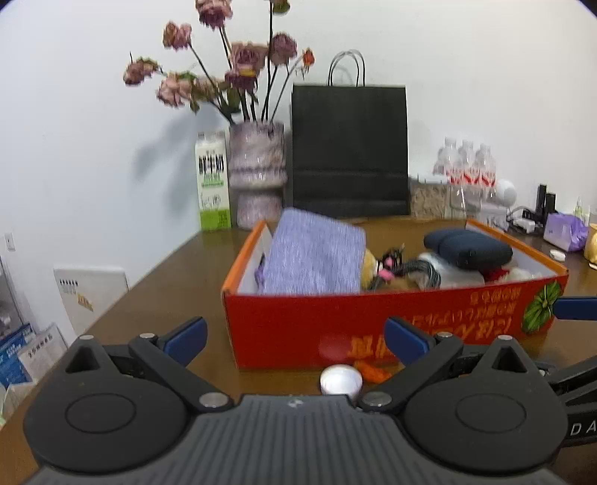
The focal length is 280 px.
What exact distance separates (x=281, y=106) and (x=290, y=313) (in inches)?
23.77

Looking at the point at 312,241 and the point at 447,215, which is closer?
the point at 312,241

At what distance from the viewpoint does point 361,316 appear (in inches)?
7.22

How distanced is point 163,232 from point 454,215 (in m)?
0.787

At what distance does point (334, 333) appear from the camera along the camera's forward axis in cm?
18.9

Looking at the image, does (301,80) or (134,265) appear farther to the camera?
(134,265)

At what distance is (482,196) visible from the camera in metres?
0.622

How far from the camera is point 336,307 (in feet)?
0.593

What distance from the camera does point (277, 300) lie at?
18.0 centimetres

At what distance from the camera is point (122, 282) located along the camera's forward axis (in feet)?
2.677

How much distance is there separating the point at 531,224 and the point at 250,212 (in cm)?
75.9

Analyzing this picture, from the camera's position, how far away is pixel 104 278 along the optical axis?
0.814 metres

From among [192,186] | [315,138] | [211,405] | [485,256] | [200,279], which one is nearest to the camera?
[211,405]

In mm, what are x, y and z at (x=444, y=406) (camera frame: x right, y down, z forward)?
(35, 37, 51)

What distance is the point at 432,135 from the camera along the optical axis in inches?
25.20

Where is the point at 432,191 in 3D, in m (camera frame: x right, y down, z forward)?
(0.314, -0.134, 0.581)

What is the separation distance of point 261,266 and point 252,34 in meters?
0.661

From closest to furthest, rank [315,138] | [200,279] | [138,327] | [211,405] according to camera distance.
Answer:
[211,405]
[138,327]
[200,279]
[315,138]

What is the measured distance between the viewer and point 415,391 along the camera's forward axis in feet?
0.204

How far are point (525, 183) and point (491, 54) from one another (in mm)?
426

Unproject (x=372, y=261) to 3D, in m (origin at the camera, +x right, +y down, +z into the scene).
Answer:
(0.083, 0.013, 0.297)

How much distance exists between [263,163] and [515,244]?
0.488 m
